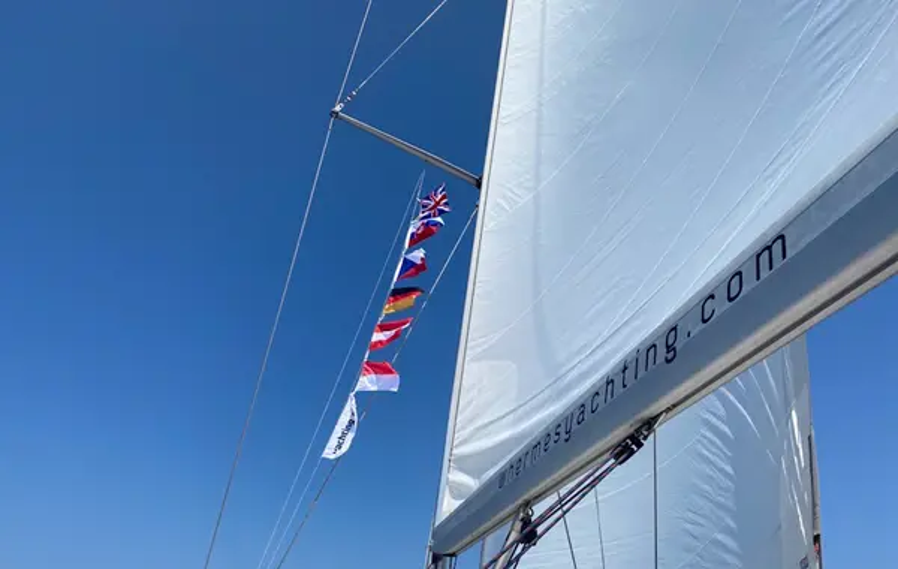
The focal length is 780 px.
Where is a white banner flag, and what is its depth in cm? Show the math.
Position in the image: (343, 431)
Endpoints: (331, 458), (353, 393)
Apparent size = √((353 - 331)² + (458 - 393)²) = 69 px
Actual size ≈ 42.0 cm
Depth = focal length · actual size / apparent size = 780 · 42.0 / 69 = 474.8 cm
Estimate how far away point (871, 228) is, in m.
1.61
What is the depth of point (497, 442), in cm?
261.2
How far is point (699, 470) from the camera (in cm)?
331.8
